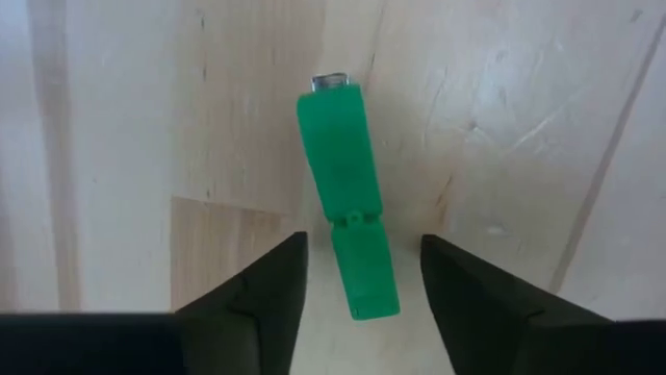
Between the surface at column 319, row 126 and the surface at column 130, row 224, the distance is 77 millimeters.
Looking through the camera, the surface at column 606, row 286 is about 110 millimeters away.
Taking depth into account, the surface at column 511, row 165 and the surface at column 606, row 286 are 54 millimeters apart.
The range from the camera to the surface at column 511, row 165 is 102 millimeters.
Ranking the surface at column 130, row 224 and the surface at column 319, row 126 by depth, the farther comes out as the surface at column 130, row 224.
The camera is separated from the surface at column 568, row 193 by 103 millimeters.
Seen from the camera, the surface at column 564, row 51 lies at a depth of 92 millimeters.
